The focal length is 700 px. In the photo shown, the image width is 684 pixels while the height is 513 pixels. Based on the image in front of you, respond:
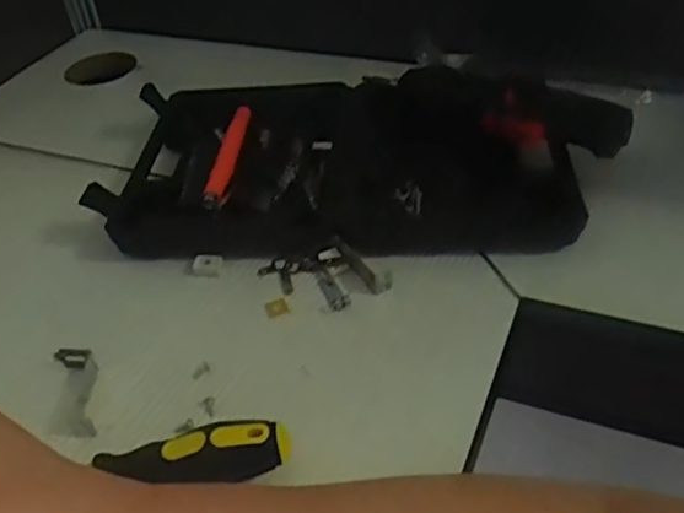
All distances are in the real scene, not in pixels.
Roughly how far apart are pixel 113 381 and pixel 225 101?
0.310 meters

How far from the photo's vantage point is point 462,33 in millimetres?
644

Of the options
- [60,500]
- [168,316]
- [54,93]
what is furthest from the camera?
[54,93]

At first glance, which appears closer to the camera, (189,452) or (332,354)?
(189,452)

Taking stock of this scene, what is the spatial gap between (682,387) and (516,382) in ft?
0.406

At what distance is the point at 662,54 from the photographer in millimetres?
538

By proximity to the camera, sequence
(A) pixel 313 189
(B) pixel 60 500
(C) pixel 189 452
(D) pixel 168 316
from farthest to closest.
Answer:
(A) pixel 313 189
(D) pixel 168 316
(C) pixel 189 452
(B) pixel 60 500

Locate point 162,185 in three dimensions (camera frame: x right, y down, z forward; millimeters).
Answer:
(-144, -57, 558)

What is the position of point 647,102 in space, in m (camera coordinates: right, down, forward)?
(0.262, -0.132, 0.609)

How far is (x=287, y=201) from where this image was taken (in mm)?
534

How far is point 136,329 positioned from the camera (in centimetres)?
46.3

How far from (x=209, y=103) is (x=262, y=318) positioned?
26.6 centimetres

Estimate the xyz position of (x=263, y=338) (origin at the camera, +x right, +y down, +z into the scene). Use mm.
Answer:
(-51, 53, 450)

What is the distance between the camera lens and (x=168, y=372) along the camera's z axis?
17.10 inches

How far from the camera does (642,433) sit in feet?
1.780

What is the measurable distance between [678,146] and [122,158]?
48.6 cm

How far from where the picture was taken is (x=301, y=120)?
0.615m

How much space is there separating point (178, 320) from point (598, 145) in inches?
12.35

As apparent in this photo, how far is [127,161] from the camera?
0.628 meters

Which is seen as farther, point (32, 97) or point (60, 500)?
point (32, 97)

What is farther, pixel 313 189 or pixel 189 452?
pixel 313 189

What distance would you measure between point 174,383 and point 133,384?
0.027m

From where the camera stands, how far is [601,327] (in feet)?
1.474
